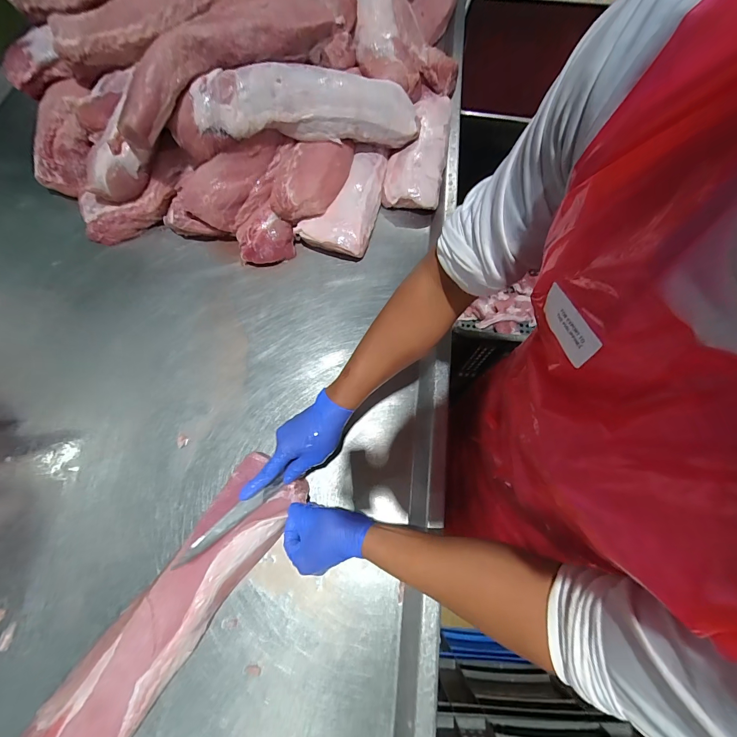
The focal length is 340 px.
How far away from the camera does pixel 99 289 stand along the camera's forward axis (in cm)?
67.3

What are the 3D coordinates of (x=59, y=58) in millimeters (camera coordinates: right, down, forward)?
(-581, -582, 644)

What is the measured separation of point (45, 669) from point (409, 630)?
482 millimetres

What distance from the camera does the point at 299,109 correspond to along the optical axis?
0.61 m

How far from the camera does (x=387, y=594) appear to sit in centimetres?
49.1

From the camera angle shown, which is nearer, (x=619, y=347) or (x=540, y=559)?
(x=619, y=347)

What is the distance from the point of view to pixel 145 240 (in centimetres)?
70.3

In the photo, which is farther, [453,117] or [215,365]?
[453,117]

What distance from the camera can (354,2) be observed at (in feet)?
2.39

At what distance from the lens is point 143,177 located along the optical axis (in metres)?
0.65

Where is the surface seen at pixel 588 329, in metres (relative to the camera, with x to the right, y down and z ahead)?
(0.132, -0.023, 0.205)

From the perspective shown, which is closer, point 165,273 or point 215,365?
point 215,365

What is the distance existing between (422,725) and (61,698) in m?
0.44

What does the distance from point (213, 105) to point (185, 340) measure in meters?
0.39

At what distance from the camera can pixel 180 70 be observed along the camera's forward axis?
531 mm

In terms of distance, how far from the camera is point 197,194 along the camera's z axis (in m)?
0.63

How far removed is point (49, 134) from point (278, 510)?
0.84m

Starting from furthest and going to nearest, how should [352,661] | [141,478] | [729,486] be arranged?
[141,478]
[352,661]
[729,486]

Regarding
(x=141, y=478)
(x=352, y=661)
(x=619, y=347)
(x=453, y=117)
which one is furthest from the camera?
(x=453, y=117)

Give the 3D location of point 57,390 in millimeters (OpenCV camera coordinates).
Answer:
(-546, 39, 604)

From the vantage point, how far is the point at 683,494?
158mm

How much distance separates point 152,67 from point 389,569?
0.76 metres

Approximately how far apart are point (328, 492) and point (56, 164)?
2.739 ft
